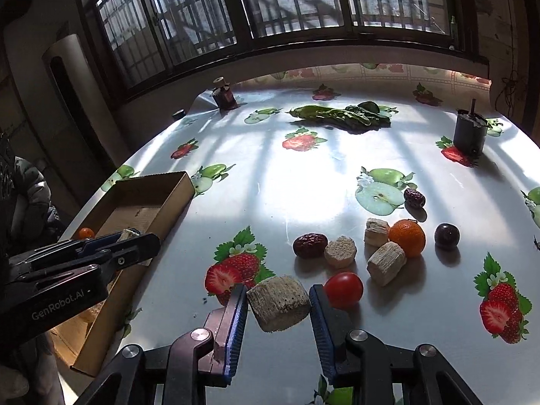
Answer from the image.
Question: is the date at x=310, y=245 thinner than 2 cm across
Yes or no?
Answer: no

Question: Compare the depth of the cherry tomato at x=344, y=290 and the box at x=172, y=194; which is closer to the camera?
Answer: the cherry tomato

Question: What's the range from the camera to the tabletop at x=279, y=178, in cm?
Answer: about 31 cm

Question: Camera distance of the date at x=310, y=245, in cm?
Answer: about 21 cm

